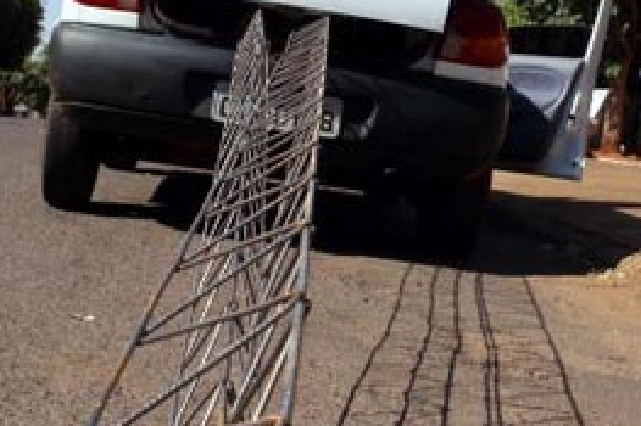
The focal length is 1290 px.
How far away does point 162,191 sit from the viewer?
7.65m

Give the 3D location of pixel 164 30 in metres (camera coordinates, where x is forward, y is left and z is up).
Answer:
(5.22, 0.63, 0.74)

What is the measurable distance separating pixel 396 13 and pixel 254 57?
163 centimetres

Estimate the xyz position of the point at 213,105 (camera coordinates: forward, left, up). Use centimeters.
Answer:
(509, 42, 42)

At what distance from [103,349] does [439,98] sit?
203cm

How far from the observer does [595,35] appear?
715 cm

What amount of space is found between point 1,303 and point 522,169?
3.53 metres

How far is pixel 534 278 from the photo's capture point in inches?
238

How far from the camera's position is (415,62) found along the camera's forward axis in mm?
5310

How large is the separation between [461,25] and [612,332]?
4.61ft

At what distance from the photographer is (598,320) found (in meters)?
5.17

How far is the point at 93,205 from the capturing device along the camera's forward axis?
645cm

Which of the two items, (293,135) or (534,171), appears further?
(534,171)

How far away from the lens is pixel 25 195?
22.6ft

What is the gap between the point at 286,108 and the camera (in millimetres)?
3226

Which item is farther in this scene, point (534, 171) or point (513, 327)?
point (534, 171)

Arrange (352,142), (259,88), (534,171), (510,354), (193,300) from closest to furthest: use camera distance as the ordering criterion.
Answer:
(193,300) < (259,88) < (510,354) < (352,142) < (534,171)

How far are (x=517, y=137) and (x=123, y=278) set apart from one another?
2855mm

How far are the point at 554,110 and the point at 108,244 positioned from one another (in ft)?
9.38

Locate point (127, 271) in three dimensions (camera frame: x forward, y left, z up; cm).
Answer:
(492, 73, -22)

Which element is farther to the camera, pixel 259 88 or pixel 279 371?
pixel 259 88

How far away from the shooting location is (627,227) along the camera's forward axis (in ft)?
24.2

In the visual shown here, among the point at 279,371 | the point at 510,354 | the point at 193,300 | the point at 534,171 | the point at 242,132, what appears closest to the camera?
the point at 279,371
